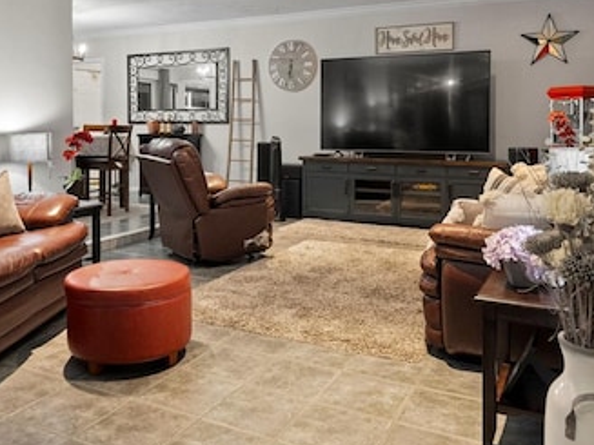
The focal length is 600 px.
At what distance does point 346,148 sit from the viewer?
6.93 metres

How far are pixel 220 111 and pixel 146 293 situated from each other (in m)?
5.39

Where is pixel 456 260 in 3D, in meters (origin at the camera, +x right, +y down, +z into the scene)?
(0.71, 0.16, 2.71)

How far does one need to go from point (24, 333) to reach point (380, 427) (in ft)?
5.83

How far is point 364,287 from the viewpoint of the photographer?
4129 mm

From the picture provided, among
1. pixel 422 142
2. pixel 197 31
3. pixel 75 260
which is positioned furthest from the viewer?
pixel 197 31

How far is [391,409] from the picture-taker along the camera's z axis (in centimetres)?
245

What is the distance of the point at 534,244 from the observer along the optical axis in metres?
1.48

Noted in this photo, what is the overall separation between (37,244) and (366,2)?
481 cm

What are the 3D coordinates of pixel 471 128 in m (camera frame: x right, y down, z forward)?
(1.83, -1.01, 6.29)

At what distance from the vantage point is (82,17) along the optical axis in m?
7.10

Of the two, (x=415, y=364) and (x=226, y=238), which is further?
(x=226, y=238)

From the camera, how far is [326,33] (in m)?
7.08

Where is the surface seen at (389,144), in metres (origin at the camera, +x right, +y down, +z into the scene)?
(1.03, -0.89, 6.68)

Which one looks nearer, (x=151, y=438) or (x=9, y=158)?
(x=151, y=438)

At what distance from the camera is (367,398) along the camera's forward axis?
254 centimetres

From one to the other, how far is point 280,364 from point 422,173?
392 cm

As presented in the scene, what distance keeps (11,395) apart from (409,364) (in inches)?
68.8

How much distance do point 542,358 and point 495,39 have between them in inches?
183

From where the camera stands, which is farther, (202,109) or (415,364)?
(202,109)

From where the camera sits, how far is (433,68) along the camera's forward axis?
6.36 metres

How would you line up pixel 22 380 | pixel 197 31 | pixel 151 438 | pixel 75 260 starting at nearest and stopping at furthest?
pixel 151 438, pixel 22 380, pixel 75 260, pixel 197 31

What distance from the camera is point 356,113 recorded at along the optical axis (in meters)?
6.79
